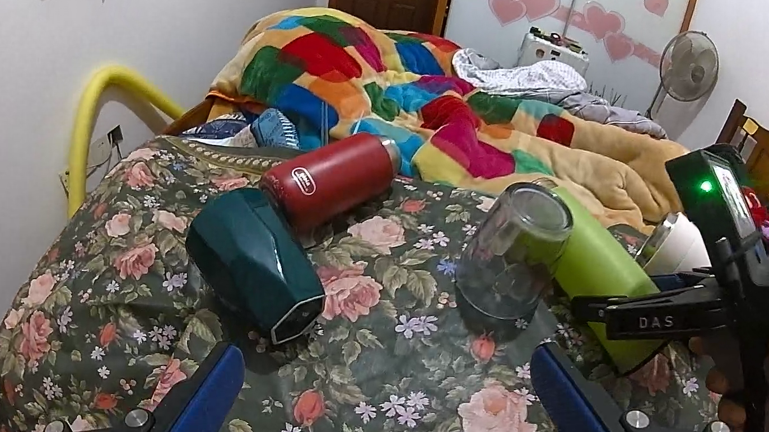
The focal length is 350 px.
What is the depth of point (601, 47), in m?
1.49
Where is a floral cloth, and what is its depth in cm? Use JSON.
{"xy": [386, 418], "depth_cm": 18.7}
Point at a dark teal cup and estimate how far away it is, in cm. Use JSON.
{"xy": [257, 262], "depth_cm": 18.3}
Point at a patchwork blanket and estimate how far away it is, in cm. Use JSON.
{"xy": [386, 73], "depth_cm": 77.1}
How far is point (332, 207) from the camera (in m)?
0.27
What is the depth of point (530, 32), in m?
1.43
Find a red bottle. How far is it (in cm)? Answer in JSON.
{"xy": [330, 181], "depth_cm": 25.8}
